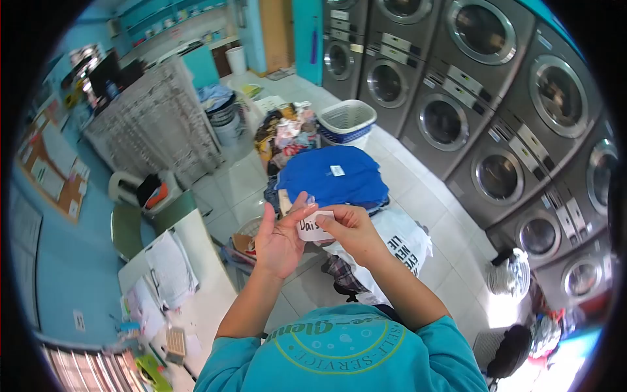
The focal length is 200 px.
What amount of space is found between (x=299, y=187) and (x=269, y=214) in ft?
2.446

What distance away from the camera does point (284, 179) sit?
113.1 cm

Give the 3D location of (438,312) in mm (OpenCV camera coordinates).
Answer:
(228, 190, 292)

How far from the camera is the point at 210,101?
154.6 centimetres

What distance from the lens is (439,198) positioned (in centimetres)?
170.3

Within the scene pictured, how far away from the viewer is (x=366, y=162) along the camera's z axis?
3.908 feet

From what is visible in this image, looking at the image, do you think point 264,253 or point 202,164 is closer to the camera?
point 264,253

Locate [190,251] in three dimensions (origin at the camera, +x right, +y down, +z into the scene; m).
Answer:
(-0.554, 0.175, 0.742)

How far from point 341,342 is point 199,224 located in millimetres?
813

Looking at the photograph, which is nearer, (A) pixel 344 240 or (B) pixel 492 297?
(A) pixel 344 240

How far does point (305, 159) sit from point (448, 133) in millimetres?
1393

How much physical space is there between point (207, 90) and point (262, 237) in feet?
6.368

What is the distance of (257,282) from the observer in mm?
314

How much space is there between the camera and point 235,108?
1.778 metres

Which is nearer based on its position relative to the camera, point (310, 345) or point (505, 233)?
point (310, 345)

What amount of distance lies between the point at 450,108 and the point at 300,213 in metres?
1.781

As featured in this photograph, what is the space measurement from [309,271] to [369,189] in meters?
0.766

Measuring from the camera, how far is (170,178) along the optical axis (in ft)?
4.428

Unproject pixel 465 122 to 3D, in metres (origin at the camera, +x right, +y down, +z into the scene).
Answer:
(1.265, -0.758, 1.239)

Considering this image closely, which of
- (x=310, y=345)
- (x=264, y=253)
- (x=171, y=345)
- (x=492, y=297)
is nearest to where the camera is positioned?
(x=310, y=345)

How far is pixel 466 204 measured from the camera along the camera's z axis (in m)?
1.557

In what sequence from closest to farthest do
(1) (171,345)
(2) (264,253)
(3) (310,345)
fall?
(3) (310,345) → (2) (264,253) → (1) (171,345)

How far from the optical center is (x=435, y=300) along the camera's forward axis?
0.293 meters
